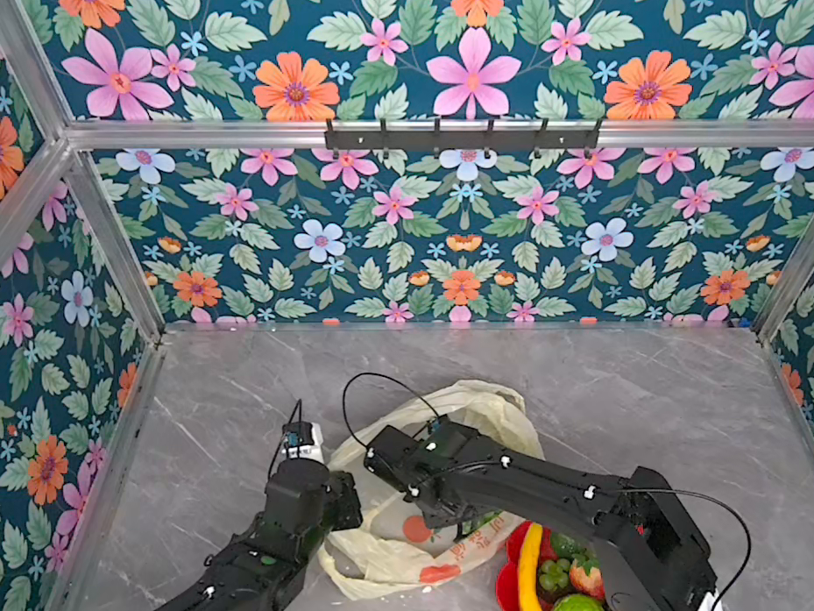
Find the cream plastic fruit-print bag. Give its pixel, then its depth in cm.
(392, 552), 88.0 cm
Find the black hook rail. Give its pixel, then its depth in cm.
(436, 140), 93.9 cm
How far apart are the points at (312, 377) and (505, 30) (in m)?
0.634
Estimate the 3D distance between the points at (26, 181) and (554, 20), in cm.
73.5
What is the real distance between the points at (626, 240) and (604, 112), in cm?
24.6
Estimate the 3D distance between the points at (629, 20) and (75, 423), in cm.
100.7
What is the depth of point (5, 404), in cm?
86.5
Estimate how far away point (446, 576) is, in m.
0.876
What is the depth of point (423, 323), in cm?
126.1
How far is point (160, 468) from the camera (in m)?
1.038
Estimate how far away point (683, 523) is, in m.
0.585
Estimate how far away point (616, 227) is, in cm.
109.9
